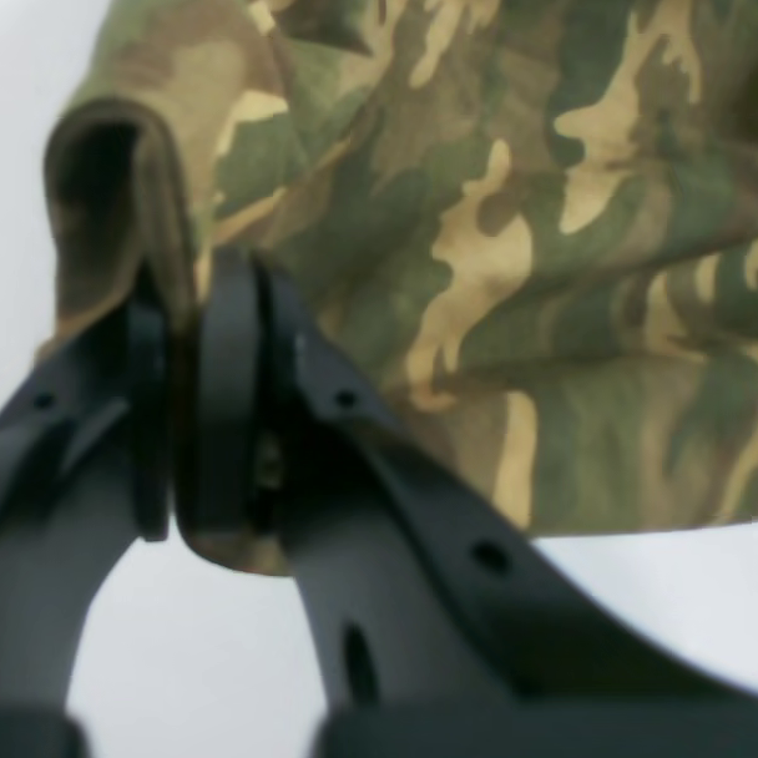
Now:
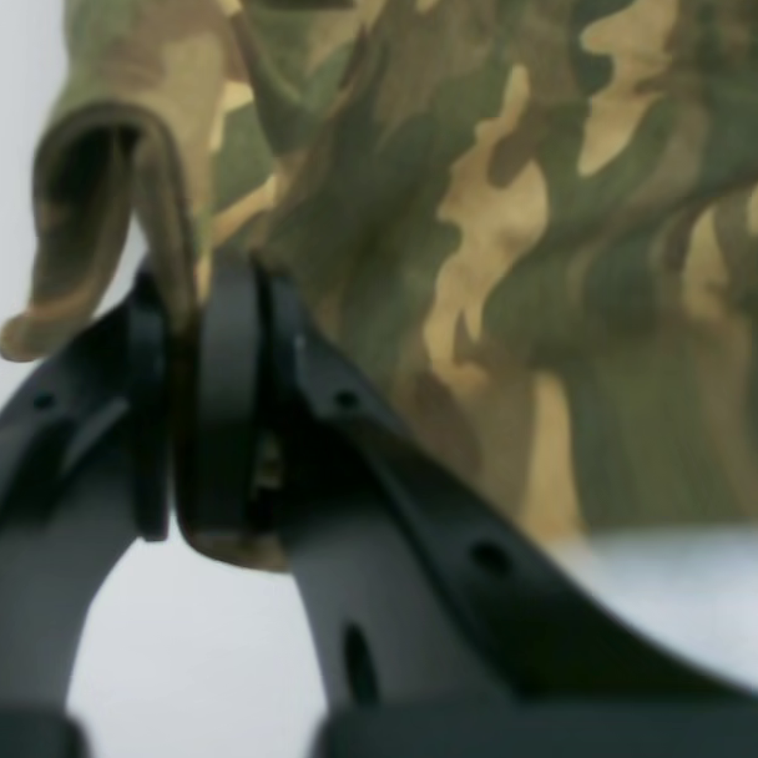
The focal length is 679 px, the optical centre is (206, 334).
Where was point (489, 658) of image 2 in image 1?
on the gripper
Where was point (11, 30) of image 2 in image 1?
[26, 168]
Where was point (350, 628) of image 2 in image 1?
on the gripper
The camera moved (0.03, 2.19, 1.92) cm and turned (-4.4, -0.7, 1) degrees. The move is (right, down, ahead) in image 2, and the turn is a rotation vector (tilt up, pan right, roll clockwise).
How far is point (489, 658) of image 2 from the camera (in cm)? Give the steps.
Match in image 1: it moves with the camera, so can't triangulate
Estimated depth ~ 5.4 cm
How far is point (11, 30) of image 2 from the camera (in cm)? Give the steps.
Match in image 1: (26, 168)
Lens distortion: small
Without the rotation = (26, 168) rotated by (4.4, 0.7, -1) degrees = (28, 115)
Disparity in y = 115 - 30 = 85 px
Pixels from centre = 115 - 334 = -219 px
Depth = (focal length * move down - pixels from centre * move ahead) / disparity = (679 * 2.19 - (-219) * 1.92) / 85 = (1487.01 - (-420.48)) / 85 = 1907.49 / 85 = 22.4 cm
